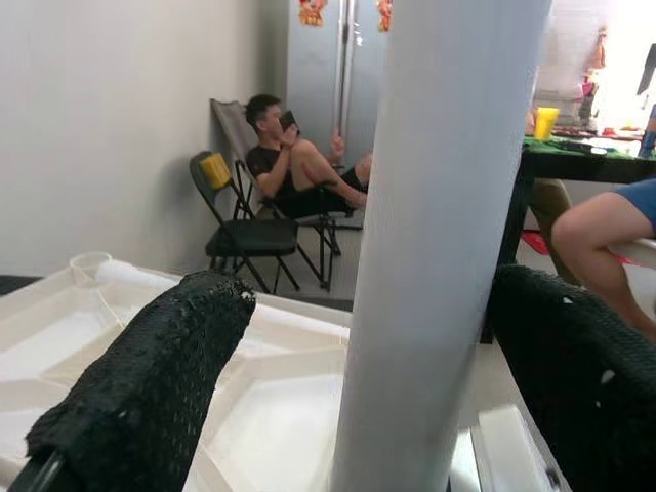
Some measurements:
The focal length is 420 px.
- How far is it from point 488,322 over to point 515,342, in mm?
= 12
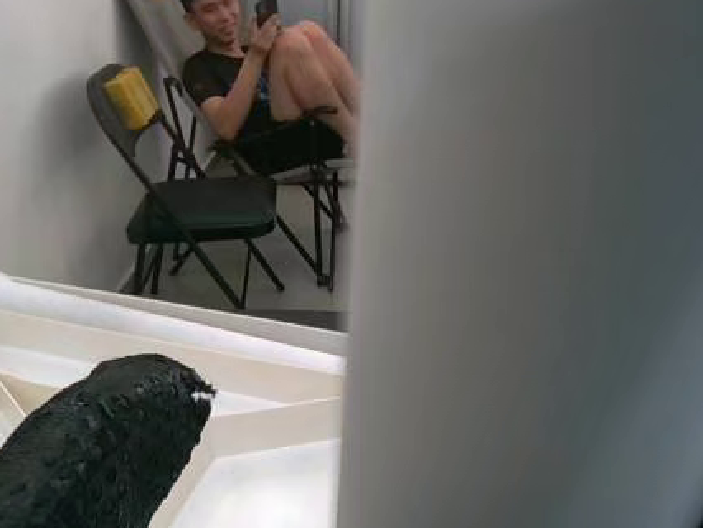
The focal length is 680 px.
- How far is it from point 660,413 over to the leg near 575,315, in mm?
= 14
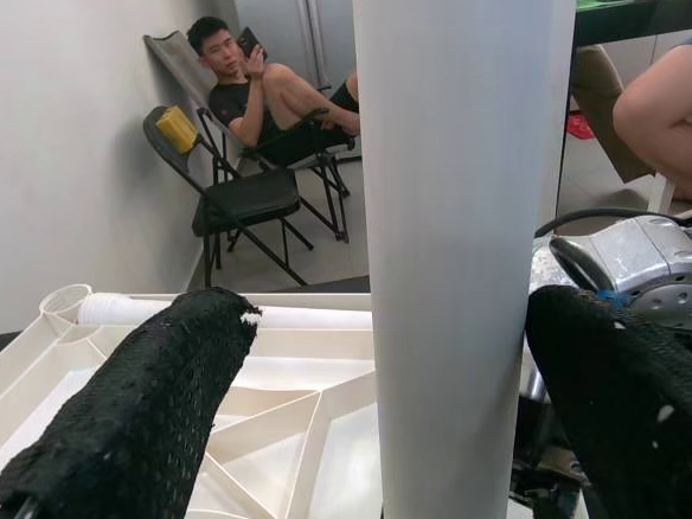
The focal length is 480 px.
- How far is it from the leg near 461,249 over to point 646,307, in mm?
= 220
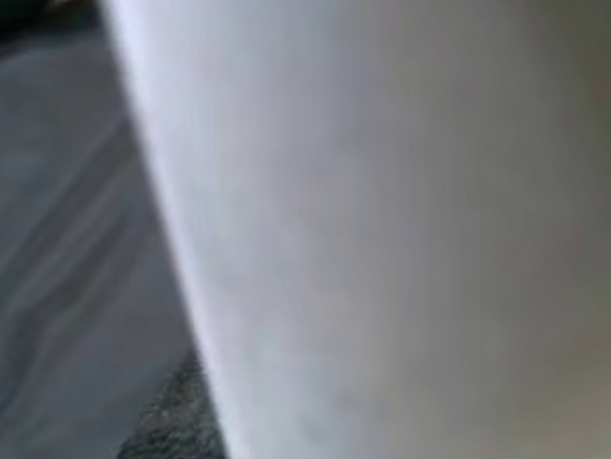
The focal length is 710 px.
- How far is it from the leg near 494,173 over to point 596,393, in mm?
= 20
